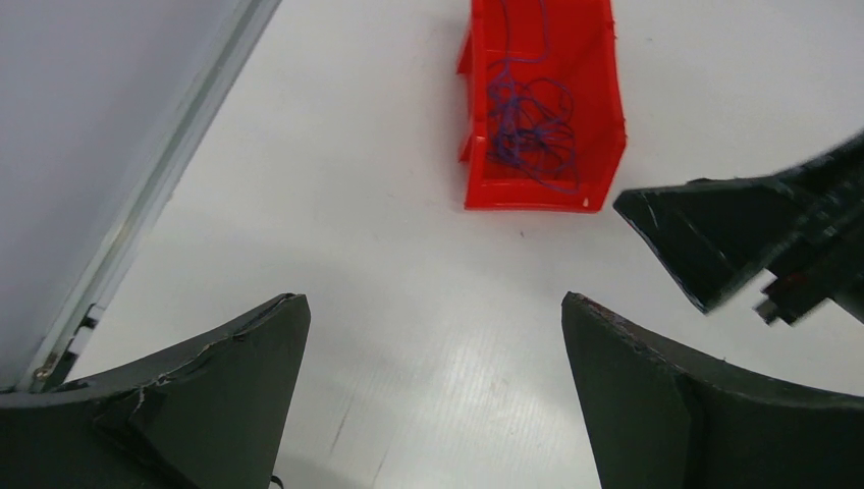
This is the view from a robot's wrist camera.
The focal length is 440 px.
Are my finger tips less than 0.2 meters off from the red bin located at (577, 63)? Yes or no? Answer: No.
